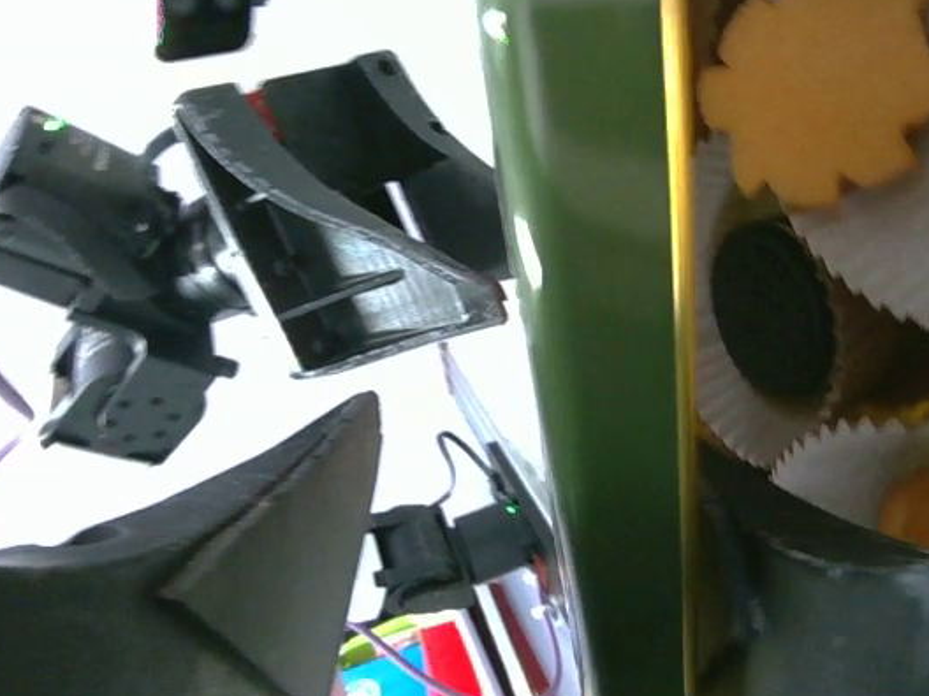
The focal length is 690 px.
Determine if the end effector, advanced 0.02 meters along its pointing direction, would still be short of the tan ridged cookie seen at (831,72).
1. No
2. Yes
2.
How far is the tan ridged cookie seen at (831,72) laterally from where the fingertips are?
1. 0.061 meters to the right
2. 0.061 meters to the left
1.
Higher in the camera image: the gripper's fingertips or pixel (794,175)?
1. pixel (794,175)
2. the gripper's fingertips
1.
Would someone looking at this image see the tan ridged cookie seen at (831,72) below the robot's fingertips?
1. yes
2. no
2.
